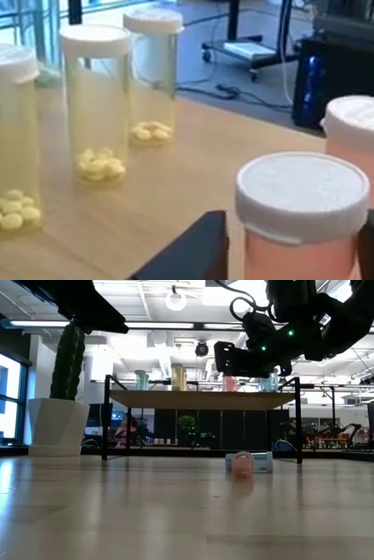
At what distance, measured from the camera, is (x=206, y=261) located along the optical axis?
0.081 meters

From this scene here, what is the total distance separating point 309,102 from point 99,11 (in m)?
2.170

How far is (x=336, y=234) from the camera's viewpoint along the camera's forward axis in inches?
3.58

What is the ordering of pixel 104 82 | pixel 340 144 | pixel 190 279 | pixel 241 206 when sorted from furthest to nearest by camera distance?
pixel 104 82, pixel 340 144, pixel 241 206, pixel 190 279

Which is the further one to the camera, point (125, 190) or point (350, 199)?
point (125, 190)

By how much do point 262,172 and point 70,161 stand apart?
5.96 inches

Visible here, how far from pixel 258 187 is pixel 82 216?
11.6 centimetres

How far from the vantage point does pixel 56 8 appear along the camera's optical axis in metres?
0.308

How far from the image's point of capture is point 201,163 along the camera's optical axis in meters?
0.240

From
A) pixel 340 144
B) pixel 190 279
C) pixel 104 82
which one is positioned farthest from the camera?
pixel 104 82

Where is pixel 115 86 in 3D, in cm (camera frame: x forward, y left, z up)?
(20.3, 2.7, 2.0)

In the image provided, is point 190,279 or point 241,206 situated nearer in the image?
point 190,279

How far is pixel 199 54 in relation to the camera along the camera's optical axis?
12.465ft

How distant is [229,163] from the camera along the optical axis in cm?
24.1

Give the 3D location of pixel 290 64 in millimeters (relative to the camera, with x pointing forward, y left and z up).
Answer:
(3516, -724, 523)

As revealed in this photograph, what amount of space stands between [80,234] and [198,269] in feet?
0.385

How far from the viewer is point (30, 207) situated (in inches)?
7.44

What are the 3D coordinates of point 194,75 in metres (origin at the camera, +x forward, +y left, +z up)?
(3.402, -0.064, 0.421)

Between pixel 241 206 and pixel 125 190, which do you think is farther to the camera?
pixel 125 190

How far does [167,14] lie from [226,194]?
3.36 inches

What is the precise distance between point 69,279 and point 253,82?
327.1cm

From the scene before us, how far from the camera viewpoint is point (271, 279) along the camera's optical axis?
98 millimetres

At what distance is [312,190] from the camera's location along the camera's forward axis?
0.311ft
